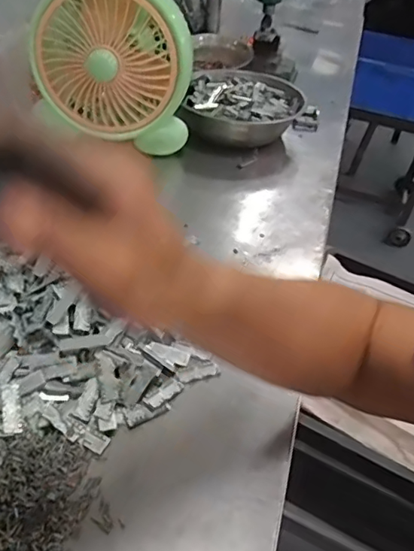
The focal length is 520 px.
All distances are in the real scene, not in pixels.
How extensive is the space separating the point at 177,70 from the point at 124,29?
3.19 inches

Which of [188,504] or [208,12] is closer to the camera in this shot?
[188,504]

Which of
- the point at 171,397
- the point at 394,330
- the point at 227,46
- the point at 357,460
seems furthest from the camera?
the point at 227,46

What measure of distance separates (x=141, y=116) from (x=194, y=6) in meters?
0.360

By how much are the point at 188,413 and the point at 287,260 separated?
8.90 inches

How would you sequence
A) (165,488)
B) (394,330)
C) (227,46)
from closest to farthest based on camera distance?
(394,330)
(165,488)
(227,46)

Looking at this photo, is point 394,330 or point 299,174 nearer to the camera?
point 394,330

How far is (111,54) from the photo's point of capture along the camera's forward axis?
0.611 metres

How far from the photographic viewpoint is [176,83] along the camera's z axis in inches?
25.13

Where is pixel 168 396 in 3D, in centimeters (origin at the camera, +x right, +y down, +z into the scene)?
(-3.1, 9.6, 41.8)

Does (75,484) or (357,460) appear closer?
(75,484)

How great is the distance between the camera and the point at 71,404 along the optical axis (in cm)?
39.6

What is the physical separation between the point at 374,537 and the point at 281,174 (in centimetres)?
50.5

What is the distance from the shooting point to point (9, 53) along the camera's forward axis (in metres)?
0.634

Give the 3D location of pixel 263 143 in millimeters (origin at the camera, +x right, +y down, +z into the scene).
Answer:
(83, -193, 744)

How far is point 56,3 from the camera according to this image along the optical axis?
0.589 metres

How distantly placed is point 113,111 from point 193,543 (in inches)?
20.50

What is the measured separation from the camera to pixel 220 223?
22.64 inches

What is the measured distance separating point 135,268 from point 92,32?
535 millimetres

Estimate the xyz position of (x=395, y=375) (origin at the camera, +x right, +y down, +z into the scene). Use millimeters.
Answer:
(113, 60, 323)

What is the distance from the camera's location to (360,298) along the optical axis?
1.150ft

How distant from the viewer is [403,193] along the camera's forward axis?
2108 millimetres

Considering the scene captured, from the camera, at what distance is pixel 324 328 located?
1.066ft
